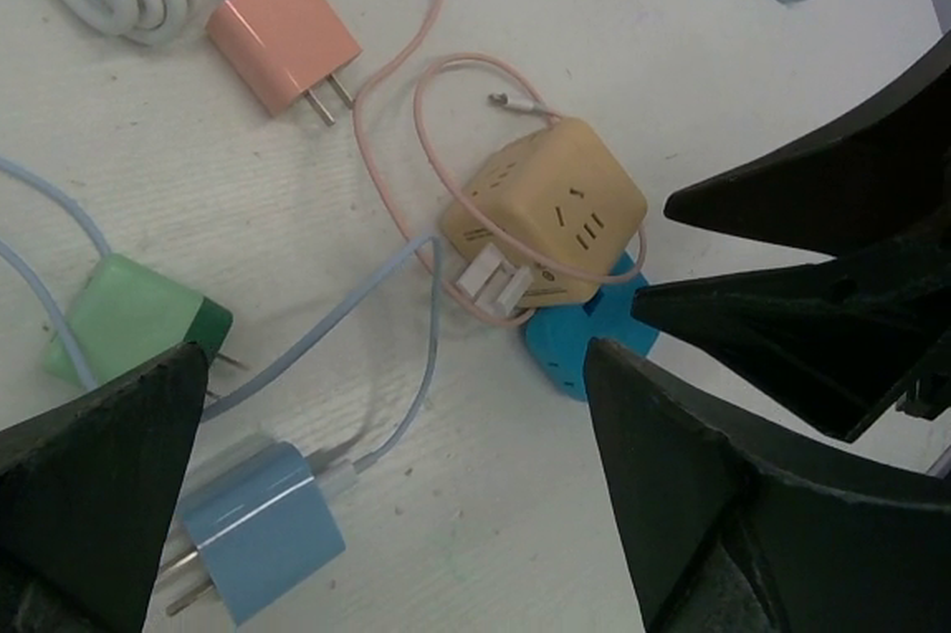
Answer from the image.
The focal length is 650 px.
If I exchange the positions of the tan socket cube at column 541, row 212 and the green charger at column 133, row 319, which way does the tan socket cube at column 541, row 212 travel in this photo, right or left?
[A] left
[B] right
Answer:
A
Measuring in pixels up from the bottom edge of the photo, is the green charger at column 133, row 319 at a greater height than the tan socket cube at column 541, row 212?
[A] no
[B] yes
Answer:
A
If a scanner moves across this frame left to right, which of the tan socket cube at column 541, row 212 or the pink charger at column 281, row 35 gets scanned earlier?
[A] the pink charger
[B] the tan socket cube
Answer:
A
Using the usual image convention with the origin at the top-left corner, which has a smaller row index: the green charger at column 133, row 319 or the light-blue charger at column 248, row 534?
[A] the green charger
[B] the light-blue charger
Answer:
A
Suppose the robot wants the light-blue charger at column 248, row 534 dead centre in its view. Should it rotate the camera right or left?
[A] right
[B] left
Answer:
B
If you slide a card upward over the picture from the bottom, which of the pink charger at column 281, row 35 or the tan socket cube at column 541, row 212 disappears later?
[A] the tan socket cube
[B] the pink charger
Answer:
B
